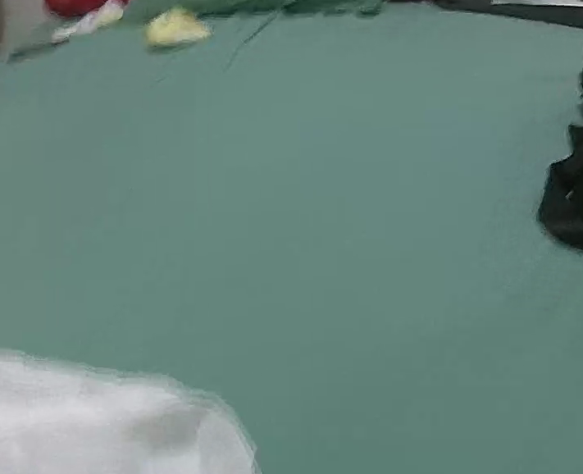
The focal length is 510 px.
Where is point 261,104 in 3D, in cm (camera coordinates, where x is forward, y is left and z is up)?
(48.8, 3.0, 13.2)

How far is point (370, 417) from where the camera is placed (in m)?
0.193

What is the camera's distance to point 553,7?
2.788 feet

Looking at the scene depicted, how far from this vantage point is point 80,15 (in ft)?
3.983

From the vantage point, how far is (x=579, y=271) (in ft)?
0.837

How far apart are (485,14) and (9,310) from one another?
37.92 inches

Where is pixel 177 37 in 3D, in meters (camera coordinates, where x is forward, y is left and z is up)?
(0.754, 0.181, 0.326)

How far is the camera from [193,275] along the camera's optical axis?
0.910 ft

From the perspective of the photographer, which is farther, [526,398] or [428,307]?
[428,307]

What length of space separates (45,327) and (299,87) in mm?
367

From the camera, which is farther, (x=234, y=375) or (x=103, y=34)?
(x=103, y=34)

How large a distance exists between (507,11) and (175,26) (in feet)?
2.044

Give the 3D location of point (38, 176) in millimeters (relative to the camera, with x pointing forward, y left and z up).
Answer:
(420, 229, 65)

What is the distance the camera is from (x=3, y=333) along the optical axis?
256mm

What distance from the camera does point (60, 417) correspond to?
7.53 inches

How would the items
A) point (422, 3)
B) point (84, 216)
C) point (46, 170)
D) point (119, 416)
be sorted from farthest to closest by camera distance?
point (422, 3)
point (46, 170)
point (84, 216)
point (119, 416)

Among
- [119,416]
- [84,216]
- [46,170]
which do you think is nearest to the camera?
[119,416]

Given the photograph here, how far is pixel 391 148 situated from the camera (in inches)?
15.30

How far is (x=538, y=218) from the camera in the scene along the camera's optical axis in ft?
0.985

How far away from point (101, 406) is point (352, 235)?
0.557 feet

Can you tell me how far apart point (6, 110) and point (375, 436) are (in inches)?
27.42

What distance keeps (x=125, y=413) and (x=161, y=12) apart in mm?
1012

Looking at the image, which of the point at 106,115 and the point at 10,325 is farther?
the point at 106,115
